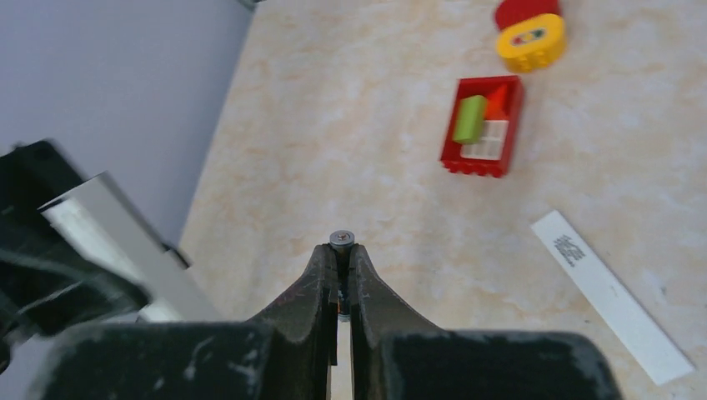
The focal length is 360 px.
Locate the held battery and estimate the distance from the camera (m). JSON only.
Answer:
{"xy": [341, 239], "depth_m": 0.141}

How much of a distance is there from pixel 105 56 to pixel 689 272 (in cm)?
83.9

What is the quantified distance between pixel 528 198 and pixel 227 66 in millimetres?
703

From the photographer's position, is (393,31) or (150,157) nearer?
(393,31)

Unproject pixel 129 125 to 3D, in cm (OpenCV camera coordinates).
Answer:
(-42.0, -14.4, 67.0)

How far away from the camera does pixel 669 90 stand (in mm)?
310

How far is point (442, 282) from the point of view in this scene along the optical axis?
1.268 ft

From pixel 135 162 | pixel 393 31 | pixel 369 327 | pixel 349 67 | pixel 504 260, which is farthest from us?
pixel 135 162

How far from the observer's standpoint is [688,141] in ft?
0.96

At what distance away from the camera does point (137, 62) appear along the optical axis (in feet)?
2.18

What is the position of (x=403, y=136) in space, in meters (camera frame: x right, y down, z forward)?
(0.064, -0.085, 0.462)

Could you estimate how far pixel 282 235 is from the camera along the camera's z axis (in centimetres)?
54.9

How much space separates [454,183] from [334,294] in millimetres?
334

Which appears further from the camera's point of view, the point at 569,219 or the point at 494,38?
the point at 494,38

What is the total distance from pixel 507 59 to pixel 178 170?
25.72 inches

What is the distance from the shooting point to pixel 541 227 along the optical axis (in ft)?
1.11

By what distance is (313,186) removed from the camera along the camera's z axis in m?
0.54

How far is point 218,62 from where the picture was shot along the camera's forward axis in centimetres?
78.3
